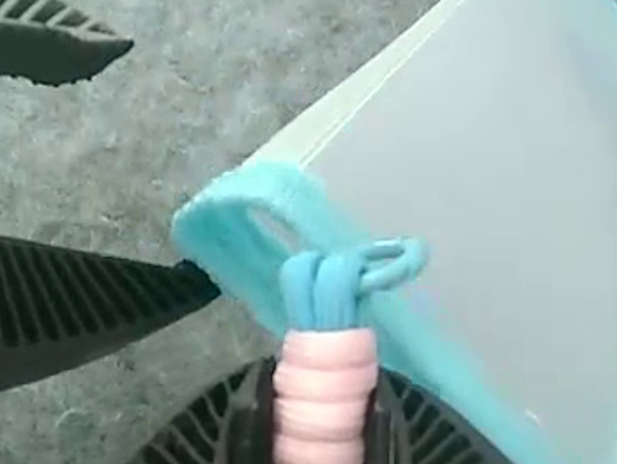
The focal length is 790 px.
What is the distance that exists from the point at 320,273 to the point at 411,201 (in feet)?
0.210

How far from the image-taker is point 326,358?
0.121m

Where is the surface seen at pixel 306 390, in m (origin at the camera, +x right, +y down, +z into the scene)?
(0.000, 0.024, 0.121)

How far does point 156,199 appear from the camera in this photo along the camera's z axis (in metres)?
0.284

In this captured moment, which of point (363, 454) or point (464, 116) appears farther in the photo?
point (464, 116)

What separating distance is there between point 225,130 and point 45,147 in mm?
62

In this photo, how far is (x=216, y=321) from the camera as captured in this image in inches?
10.69

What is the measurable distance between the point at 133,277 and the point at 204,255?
1.3cm

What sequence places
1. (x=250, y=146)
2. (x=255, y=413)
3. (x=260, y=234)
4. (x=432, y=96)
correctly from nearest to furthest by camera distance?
(x=255, y=413) < (x=260, y=234) < (x=432, y=96) < (x=250, y=146)

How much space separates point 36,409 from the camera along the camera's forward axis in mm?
260

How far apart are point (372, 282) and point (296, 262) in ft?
0.041

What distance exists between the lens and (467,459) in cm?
10.5

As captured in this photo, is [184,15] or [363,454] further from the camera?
[184,15]

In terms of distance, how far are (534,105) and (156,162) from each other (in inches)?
5.23

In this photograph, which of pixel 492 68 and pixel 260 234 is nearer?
pixel 260 234

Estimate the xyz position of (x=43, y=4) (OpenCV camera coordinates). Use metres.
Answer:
(-0.050, -0.043, 0.159)

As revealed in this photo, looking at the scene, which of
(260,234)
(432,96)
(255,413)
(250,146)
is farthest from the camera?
(250,146)

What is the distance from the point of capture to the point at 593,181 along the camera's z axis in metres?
0.240

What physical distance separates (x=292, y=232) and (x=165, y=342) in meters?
0.138

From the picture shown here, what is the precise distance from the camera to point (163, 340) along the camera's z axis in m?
0.269

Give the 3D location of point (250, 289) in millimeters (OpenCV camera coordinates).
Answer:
(-11, 11, 154)

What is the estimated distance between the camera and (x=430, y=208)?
0.611 ft

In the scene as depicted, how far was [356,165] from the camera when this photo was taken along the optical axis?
175 millimetres
